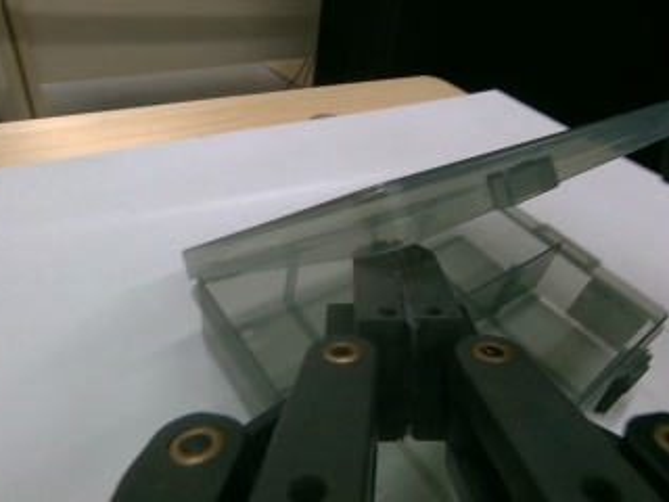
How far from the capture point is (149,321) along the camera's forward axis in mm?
220

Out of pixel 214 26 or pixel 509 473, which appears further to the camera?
pixel 214 26

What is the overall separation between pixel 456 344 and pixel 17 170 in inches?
12.16

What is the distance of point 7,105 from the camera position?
1266 mm

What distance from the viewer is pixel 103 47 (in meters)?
1.344

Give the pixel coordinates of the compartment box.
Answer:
(529, 304)

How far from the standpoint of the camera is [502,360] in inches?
2.69

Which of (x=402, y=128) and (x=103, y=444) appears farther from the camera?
(x=402, y=128)

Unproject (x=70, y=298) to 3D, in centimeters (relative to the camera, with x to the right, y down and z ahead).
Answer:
(-12.8, 2.3, 22.1)

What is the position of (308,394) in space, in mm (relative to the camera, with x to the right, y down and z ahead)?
(-4, 20, 63)

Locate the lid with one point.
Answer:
[446, 193]

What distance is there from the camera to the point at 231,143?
1.168ft

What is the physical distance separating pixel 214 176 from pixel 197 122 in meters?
0.127

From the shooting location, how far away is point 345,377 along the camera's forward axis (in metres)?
0.066

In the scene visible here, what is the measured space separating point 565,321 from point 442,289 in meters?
0.220

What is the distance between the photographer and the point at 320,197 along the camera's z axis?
12.67 inches

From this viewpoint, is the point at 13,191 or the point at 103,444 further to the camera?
the point at 13,191

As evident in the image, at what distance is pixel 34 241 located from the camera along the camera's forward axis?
244mm

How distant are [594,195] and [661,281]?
0.110 meters
